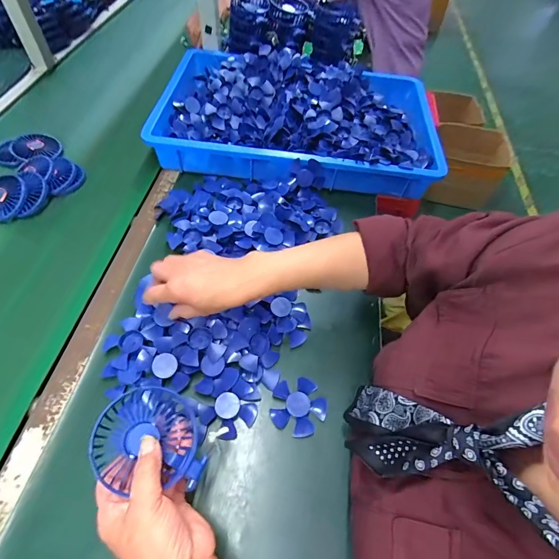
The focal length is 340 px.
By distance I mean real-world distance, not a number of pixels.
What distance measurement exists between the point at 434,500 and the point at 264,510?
0.715 feet

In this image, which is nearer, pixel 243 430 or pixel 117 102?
pixel 243 430

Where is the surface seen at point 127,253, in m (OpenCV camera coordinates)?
(-0.262, -0.044, 0.592)

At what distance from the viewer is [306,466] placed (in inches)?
16.52

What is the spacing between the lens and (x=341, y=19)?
811mm

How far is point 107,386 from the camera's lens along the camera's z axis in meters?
0.444

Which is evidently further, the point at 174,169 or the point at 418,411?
the point at 174,169

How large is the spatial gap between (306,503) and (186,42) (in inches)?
48.25

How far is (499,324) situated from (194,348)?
0.344 meters

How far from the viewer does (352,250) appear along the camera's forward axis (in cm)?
42.5

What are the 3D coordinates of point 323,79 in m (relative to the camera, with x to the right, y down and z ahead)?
(0.098, -0.450, 0.773)

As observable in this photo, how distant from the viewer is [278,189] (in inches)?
24.90

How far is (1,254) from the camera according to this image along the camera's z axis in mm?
756

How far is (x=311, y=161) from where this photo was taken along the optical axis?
0.636m

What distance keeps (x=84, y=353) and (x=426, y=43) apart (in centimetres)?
155.4

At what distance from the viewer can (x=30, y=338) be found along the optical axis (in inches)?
31.75

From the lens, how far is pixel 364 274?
0.432 meters

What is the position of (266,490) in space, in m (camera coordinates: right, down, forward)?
(-0.015, 0.245, 0.400)

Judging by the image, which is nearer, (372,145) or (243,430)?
(243,430)

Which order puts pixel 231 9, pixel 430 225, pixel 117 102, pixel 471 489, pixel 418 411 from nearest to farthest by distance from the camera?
1. pixel 471 489
2. pixel 418 411
3. pixel 430 225
4. pixel 231 9
5. pixel 117 102

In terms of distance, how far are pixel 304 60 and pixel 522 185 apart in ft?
4.706

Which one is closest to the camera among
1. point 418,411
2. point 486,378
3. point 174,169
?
point 486,378

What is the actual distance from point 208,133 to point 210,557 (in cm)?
67.8
